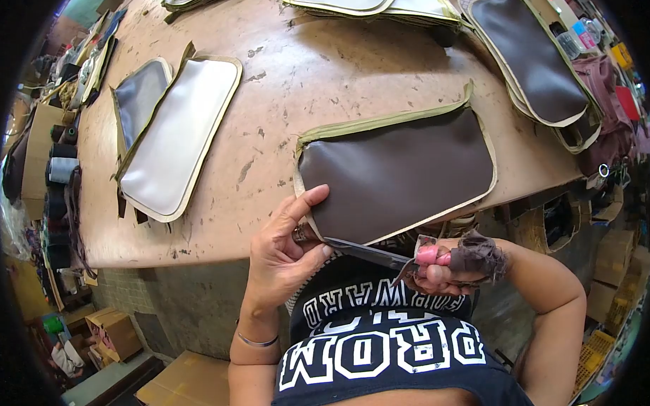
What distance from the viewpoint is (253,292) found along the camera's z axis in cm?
17.8

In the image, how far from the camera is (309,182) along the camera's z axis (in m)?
0.191

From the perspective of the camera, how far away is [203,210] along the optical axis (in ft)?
0.764

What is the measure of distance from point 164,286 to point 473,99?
1.668 metres

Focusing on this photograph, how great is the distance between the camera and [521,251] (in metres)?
0.155

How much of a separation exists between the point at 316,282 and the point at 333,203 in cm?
19.1

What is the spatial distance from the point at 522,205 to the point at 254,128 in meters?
1.081

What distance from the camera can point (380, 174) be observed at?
195 mm

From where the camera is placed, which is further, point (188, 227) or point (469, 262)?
point (188, 227)

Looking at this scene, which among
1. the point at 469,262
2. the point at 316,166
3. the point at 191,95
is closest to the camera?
the point at 469,262

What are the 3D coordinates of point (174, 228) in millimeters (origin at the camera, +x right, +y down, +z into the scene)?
(-201, 34, 237)

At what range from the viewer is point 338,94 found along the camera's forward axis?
0.714 ft

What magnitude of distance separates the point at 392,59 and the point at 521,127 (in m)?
0.204

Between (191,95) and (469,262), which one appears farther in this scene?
(191,95)

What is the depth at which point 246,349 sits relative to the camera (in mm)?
223

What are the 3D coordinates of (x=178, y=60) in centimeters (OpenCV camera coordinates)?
(-21.1, -20.1, 20.5)

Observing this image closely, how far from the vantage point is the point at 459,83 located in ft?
0.668

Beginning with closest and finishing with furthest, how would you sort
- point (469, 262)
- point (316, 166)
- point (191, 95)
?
point (469, 262) → point (316, 166) → point (191, 95)

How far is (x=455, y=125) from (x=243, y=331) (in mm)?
340

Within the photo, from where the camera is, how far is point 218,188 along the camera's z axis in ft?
0.759

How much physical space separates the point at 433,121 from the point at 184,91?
12.22 inches

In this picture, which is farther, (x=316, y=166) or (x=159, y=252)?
(x=159, y=252)

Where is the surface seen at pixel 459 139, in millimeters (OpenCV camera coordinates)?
(147, -69, 197)
